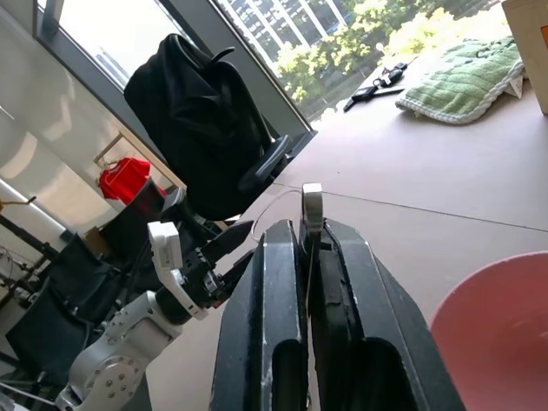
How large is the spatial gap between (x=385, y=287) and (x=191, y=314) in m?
0.30

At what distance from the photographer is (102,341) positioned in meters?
0.34

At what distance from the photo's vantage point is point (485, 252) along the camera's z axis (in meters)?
0.30

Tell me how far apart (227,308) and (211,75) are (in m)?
0.92

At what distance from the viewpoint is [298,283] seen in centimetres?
6.7

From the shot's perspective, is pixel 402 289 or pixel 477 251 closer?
pixel 402 289

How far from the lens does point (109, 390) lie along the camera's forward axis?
0.31 metres

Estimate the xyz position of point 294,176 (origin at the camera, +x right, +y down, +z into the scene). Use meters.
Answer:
(0.043, -0.058, 0.722)

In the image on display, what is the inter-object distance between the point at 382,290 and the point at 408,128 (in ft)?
1.69

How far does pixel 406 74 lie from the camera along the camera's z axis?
68.5 centimetres

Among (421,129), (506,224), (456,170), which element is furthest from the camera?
(421,129)

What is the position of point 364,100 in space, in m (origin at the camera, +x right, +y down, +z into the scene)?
(0.193, -0.224, 0.743)

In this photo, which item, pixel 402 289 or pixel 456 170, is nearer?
pixel 402 289

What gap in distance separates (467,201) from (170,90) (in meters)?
0.75

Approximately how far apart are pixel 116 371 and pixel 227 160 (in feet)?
2.23

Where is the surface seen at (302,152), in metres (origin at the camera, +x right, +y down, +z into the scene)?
(0.065, -0.118, 0.785)

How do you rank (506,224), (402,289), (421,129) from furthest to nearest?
1. (421,129)
2. (506,224)
3. (402,289)

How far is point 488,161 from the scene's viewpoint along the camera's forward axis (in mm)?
372

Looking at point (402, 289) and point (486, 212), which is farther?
point (486, 212)

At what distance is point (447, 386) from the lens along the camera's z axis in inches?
2.19

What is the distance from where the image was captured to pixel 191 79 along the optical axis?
87.7 cm

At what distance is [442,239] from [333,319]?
318 millimetres

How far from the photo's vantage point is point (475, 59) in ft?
1.61
